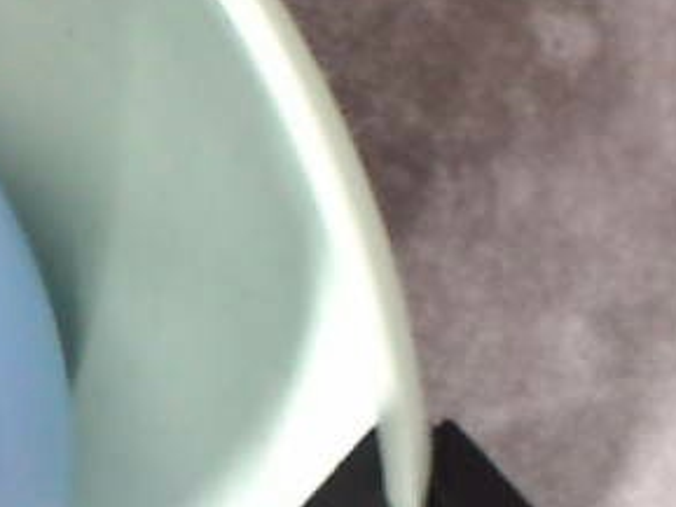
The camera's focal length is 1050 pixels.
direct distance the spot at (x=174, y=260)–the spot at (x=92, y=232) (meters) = 0.015
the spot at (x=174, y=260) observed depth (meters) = 0.148
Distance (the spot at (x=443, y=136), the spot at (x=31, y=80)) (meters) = 0.060
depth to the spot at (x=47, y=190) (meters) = 0.156
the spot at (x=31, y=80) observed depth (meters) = 0.152
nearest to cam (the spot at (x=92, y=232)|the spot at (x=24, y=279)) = spot at (x=24, y=279)
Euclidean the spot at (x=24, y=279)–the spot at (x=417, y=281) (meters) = 0.050
